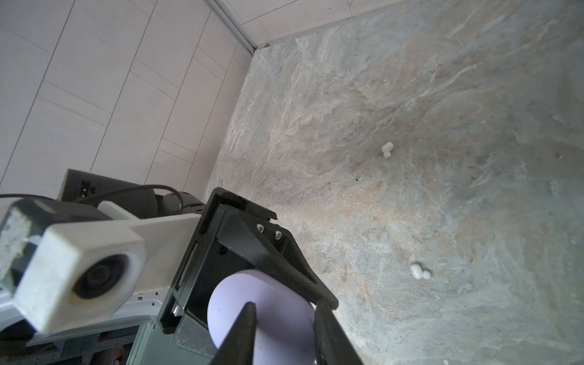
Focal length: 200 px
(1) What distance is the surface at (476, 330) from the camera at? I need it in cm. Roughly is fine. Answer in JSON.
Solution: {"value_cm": 28}
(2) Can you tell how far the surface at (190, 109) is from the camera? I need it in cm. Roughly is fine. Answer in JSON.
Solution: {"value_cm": 71}
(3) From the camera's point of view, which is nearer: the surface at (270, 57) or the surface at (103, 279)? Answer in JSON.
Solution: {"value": "surface at (103, 279)"}
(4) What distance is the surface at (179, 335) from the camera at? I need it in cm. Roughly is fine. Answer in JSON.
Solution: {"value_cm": 13}
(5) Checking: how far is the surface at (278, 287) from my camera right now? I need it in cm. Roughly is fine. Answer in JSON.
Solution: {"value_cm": 10}
